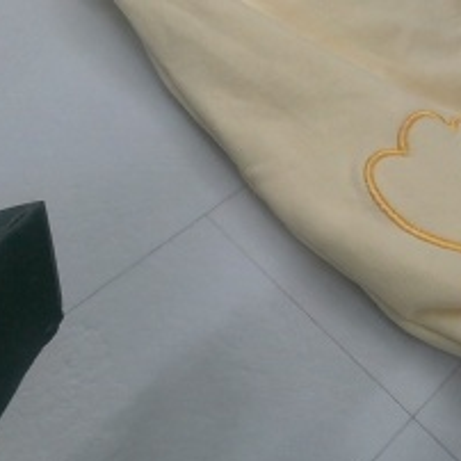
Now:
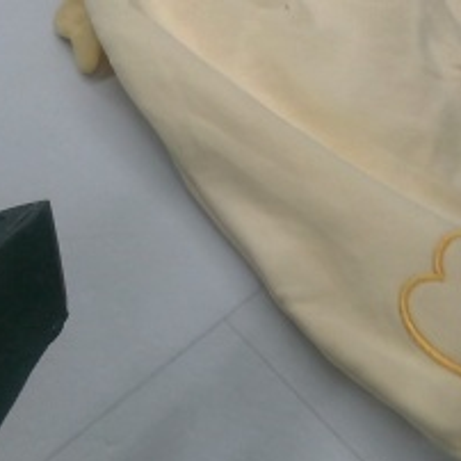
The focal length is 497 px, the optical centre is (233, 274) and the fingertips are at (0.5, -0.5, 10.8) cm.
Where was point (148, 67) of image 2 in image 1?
out of view
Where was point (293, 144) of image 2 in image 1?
[263, 28]
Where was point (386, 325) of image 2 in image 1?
[351, 193]
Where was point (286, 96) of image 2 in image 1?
out of view
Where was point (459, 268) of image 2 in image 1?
[424, 146]
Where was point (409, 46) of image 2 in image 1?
out of view
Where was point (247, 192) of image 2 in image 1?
[217, 76]
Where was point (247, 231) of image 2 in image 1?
[217, 115]
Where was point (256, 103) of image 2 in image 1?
out of view
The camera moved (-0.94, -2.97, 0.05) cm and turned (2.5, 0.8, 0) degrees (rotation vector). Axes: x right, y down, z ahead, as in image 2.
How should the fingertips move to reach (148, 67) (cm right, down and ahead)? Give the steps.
Same point in image 1: out of view, so can't triangulate
Estimated depth ~ 19.1 cm
Right of the camera = (x - centre x) * depth / focal length = (148 - 233) * 19.1 / 497 = -3.3 cm
Down from the camera = (y - centre y) * depth / focal length = (67 - 274) * 19.1 / 497 = -8.0 cm
Offset = (right, down, depth) - fingertips = (-3.3, -8.0, 19.1) - (0.5, -0.5, 10.8) = (-3.8, -7.5, 8.3) cm
Would the fingertips close on that exact spot? no
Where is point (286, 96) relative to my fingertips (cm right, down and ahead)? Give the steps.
Same point in image 1: out of view, so can't triangulate
Estimated depth ~ 20.8 cm
Right of the camera = (x - centre x) * depth / focal length = (286 - 233) * 20.8 / 497 = 2.2 cm
Down from the camera = (y - centre y) * depth / focal length = (96 - 274) * 20.8 / 497 = -7.4 cm
Offset = (right, down, depth) - fingertips = (2.2, -7.4, 20.8) - (0.5, -0.5, 10.8) = (1.7, -6.9, 10.0) cm
Would the fingertips close on that exact spot? no
